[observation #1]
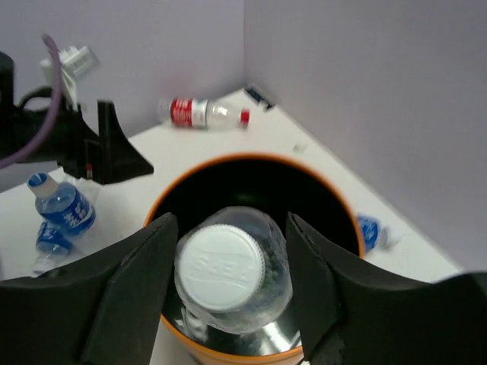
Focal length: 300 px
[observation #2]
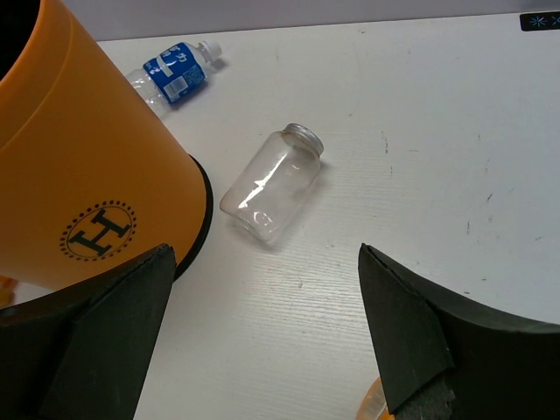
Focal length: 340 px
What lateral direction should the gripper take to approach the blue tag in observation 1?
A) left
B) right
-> A
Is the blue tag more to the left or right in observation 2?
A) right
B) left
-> B
